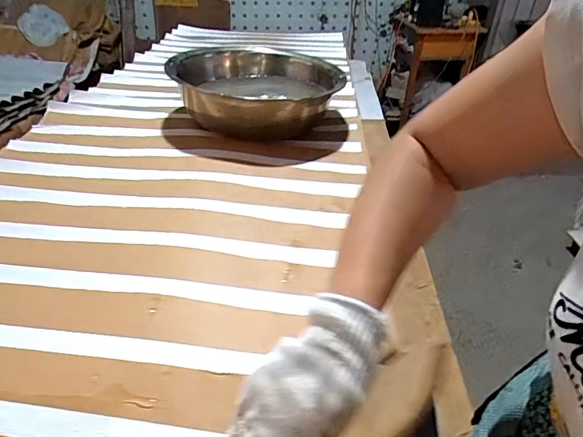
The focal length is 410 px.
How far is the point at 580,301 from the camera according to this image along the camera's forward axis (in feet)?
0.774

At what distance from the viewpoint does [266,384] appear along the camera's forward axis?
28.9cm

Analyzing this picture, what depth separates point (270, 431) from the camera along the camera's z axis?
0.882 feet

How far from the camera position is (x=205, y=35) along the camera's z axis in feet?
5.633

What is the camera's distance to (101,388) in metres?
0.384

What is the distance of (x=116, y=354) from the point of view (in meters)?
0.414

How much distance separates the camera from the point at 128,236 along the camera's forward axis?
0.569 m

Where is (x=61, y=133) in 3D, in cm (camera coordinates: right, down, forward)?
(-49.1, -18.1, 86.1)

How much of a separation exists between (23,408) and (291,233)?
374 millimetres

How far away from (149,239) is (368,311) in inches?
14.32

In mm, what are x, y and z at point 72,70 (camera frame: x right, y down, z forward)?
(-1290, -873, 2380)

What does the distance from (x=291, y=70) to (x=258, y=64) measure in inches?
3.85

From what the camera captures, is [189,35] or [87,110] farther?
[189,35]

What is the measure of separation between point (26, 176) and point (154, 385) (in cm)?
53.2

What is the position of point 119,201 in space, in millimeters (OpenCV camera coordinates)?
(-272, -26, 643)

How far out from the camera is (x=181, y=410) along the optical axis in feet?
1.226

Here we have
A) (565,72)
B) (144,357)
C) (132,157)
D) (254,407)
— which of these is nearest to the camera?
(565,72)

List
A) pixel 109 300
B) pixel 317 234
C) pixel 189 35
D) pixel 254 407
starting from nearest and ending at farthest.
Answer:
pixel 254 407 → pixel 109 300 → pixel 317 234 → pixel 189 35

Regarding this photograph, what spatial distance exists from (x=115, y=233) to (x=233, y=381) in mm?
297

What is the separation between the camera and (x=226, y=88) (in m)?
0.957

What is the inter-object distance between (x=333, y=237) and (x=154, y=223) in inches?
10.24

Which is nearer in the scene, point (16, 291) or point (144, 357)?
point (144, 357)

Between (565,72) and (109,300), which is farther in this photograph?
(109,300)
